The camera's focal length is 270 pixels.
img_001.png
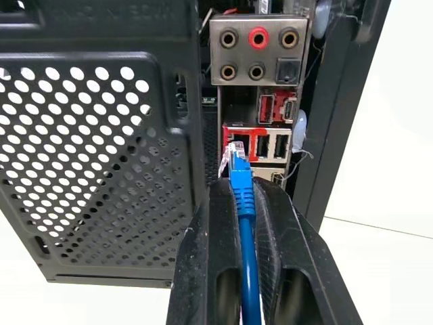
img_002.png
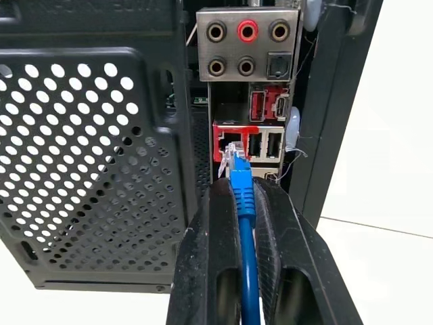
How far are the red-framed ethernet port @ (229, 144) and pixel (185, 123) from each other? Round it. 2 centimeters
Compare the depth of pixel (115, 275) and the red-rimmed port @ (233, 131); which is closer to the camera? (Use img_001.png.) the red-rimmed port @ (233, 131)
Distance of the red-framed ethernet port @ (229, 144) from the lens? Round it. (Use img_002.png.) 13 centimeters
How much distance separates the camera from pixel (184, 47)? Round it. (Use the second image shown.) 10 centimeters
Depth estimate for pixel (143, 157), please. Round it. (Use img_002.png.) 13 centimeters
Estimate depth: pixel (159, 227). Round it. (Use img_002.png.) 16 centimeters
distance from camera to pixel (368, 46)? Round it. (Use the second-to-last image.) 10 centimeters
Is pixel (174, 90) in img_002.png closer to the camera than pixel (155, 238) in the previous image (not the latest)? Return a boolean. true
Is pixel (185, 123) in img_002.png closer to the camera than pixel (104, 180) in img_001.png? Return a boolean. true
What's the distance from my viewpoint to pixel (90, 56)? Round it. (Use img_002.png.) 10 centimeters
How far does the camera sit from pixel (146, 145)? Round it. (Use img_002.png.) 13 centimeters
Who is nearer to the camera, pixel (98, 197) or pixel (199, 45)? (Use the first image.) pixel (199, 45)
